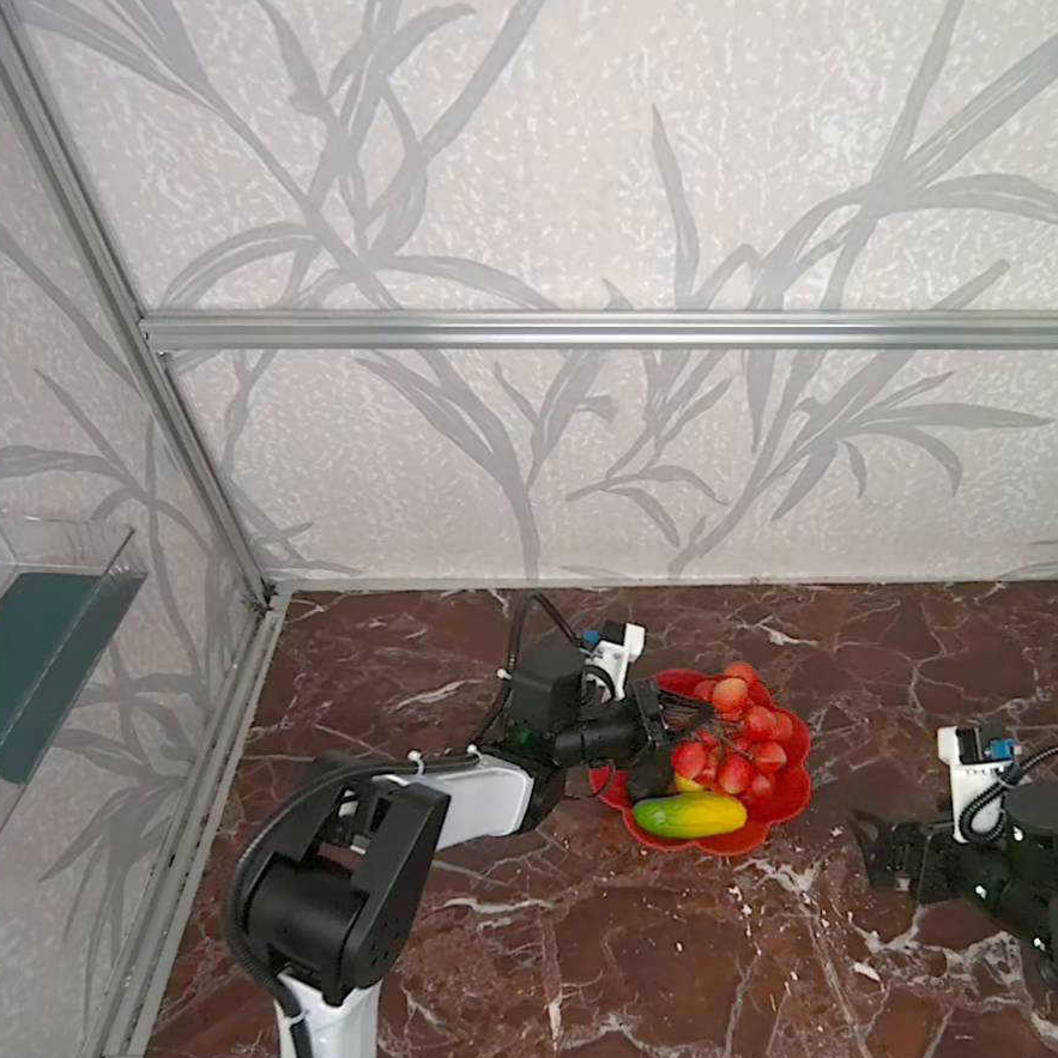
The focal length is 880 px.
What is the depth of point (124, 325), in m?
0.931
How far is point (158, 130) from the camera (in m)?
0.822
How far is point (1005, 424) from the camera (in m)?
1.092
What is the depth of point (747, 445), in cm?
111.8
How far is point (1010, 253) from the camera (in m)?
0.927
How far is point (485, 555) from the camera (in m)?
1.245
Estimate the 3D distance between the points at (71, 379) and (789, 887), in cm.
90.4
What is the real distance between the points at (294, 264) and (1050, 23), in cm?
75.2
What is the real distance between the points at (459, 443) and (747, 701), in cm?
49.3
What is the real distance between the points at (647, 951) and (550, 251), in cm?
73.7
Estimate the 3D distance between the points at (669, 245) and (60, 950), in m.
0.938
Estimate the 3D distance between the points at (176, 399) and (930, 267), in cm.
85.3
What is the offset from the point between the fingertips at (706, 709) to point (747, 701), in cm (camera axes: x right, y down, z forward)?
4.3, -0.9, -0.1
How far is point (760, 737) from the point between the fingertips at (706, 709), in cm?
6.3
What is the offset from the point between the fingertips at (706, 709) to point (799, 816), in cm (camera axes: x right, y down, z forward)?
10.4, 11.8, 3.5
